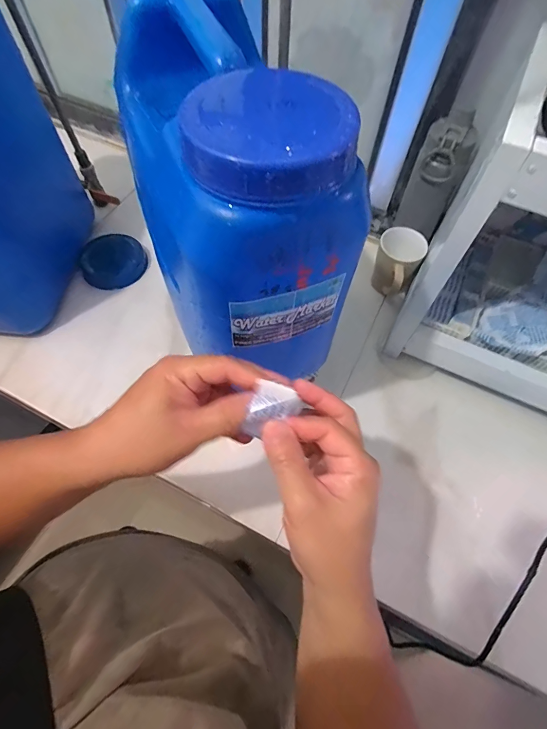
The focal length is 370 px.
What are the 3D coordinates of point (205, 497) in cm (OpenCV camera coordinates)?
(-9.9, 19.2, 53.1)

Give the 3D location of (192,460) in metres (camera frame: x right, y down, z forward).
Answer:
(-0.117, 0.139, 0.528)

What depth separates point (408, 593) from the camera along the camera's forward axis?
471 mm

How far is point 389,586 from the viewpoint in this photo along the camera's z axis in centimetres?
48.0

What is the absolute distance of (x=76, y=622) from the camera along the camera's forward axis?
28.3 centimetres

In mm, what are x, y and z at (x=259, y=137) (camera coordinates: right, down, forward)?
(-9, -140, 227)

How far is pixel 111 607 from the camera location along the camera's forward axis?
303 millimetres

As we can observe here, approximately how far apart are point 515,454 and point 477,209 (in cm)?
36.7

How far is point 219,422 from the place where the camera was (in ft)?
0.840

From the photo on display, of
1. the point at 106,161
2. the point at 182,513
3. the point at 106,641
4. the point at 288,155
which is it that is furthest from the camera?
the point at 182,513

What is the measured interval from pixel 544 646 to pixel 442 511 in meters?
0.210

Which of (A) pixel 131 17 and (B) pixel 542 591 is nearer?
(A) pixel 131 17

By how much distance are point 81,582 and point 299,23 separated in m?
0.789

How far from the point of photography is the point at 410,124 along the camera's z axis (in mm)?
588

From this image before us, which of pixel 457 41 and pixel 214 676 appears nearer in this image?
pixel 214 676

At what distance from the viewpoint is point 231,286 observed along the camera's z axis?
0.292 meters

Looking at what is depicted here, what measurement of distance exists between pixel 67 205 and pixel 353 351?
597mm

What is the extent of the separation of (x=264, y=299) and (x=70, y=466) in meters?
0.192

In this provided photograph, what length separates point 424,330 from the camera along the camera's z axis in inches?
22.23

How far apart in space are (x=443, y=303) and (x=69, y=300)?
25.62 inches

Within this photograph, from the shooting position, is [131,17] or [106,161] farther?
[106,161]

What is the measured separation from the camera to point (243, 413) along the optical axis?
25.7cm

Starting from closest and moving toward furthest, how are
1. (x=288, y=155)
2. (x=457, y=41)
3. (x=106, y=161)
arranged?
(x=288, y=155) → (x=457, y=41) → (x=106, y=161)
